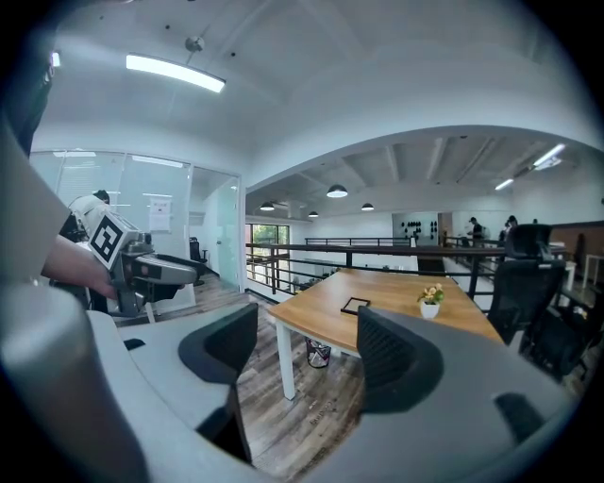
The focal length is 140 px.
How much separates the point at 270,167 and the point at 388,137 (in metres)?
1.850

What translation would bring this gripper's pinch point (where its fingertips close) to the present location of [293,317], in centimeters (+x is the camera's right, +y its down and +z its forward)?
(-4.0, 30.1, 47.3)

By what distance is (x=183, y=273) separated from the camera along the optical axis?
0.172m

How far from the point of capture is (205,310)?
5.881ft

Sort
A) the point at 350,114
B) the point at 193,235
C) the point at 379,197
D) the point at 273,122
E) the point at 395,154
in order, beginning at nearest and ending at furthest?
the point at 350,114, the point at 273,122, the point at 395,154, the point at 193,235, the point at 379,197

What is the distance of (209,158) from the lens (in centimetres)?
204.8

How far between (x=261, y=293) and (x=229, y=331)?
2665mm

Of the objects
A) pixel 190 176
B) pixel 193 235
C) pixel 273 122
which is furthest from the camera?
pixel 193 235

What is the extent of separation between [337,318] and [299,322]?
164 millimetres

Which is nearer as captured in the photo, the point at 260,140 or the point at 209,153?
the point at 209,153

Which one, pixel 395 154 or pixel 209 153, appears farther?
pixel 395 154

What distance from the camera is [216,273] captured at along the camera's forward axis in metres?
3.570

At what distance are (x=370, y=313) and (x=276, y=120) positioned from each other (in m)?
3.106

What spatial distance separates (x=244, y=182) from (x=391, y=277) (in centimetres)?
287.4

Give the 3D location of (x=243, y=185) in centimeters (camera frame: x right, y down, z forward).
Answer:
(-119.5, -104.8, 263.4)

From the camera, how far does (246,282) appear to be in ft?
8.780

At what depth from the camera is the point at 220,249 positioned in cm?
308.0

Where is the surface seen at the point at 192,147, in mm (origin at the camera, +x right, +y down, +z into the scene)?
(-1878, -1516, 1787)

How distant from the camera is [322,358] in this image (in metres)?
0.989

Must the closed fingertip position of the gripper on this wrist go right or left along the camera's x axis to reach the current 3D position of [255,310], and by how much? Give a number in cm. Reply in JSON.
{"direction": "left", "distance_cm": 2.5}

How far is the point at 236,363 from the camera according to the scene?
5.9 cm

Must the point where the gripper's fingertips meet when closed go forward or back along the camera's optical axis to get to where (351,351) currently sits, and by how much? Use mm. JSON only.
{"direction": "forward", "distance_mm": 286}

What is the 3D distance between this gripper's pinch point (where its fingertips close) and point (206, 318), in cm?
6.5

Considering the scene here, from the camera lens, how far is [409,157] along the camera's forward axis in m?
3.359

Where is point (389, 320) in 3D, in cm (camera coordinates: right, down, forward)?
(4.4, 4.3, 6.1)

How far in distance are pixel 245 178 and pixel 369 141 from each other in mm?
2337
